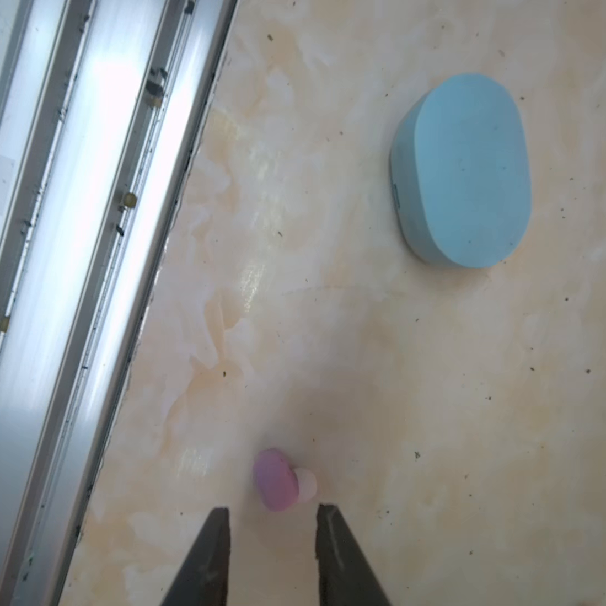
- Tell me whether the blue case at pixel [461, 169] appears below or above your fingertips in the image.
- Above.
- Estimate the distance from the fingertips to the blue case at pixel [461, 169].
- About 4.6 in.
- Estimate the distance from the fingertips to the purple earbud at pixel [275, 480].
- About 1.7 in.
